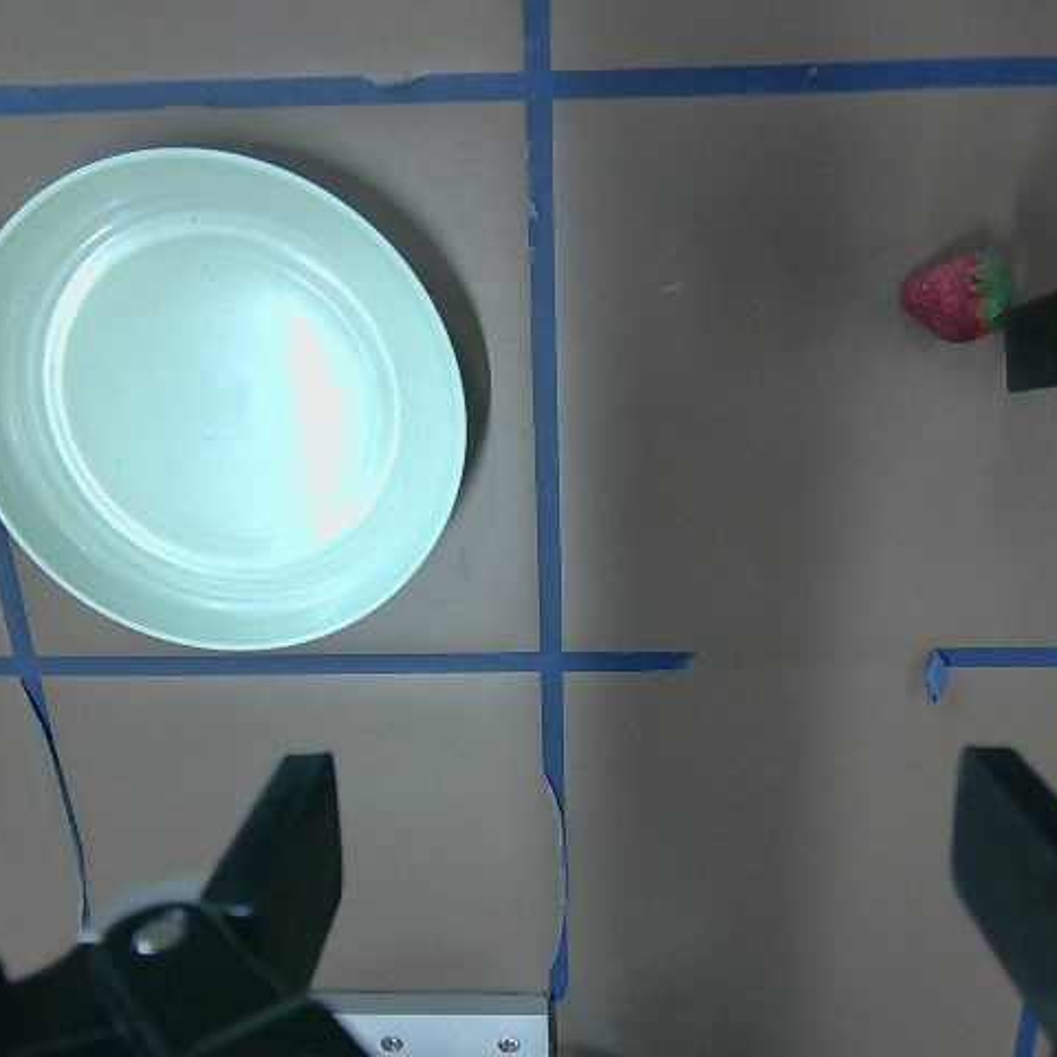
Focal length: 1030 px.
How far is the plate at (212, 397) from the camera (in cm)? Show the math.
Real size: about 19.9 cm
Edge pixels: (210, 150), (210, 648)
Size in pixels = 648 - 150 = 498 px
Distance = focal length * real size / size in pixels = 1030 * 19.9 / 498 = 41.2 cm
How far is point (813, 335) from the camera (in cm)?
40.6
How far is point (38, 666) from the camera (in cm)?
46.8
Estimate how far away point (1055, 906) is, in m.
0.114
